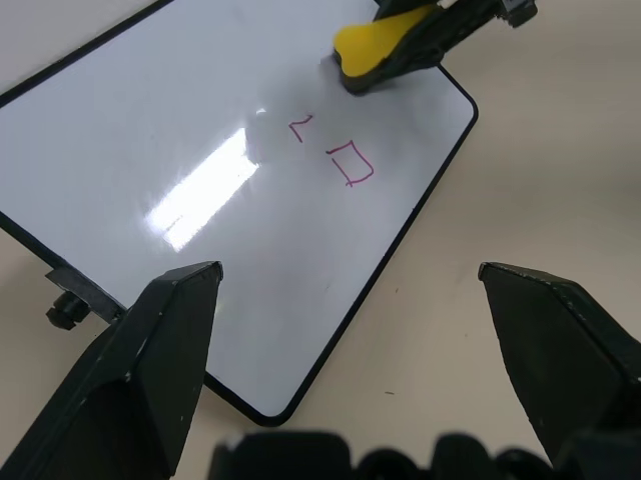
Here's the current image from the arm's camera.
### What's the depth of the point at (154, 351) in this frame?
6.4 centimetres

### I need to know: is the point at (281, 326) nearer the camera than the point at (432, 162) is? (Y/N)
Y

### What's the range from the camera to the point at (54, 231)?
15.4 centimetres

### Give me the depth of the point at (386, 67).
23.0 centimetres

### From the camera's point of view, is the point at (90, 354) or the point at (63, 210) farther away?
the point at (63, 210)

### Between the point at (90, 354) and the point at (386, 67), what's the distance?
22.0 centimetres

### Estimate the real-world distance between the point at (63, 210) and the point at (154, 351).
12.5 centimetres

